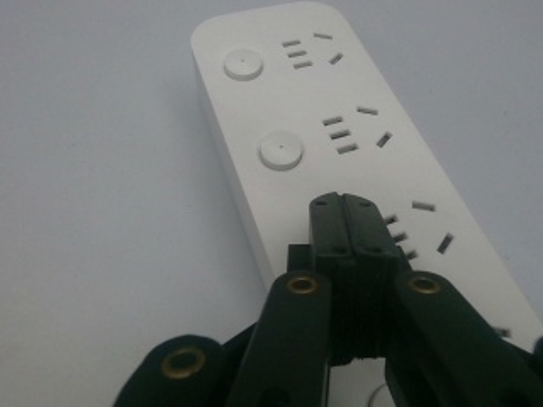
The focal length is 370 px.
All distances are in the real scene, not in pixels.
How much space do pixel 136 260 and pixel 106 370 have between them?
37 mm

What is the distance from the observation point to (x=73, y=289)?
13.3cm

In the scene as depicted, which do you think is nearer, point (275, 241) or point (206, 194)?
point (275, 241)

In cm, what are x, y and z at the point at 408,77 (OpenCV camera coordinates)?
(7.1, -6.5, 18.5)

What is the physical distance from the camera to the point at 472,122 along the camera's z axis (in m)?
0.173

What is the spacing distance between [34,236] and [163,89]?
0.083m

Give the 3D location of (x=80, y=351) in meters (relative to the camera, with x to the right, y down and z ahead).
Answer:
(-0.062, 0.048, 0.124)

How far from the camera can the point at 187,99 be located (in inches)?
6.86

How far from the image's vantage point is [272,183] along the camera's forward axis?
11.8 cm

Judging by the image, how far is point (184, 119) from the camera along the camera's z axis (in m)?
0.169

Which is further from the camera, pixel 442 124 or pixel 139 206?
pixel 442 124

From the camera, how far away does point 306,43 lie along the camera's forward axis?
0.148 meters

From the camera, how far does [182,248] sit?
141 millimetres

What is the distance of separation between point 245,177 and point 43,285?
8.1 centimetres

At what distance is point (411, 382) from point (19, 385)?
0.119 meters

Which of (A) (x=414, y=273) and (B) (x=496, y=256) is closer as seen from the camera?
(A) (x=414, y=273)

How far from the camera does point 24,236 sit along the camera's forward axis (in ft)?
0.465

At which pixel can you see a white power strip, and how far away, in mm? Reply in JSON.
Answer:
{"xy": [338, 143], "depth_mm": 125}
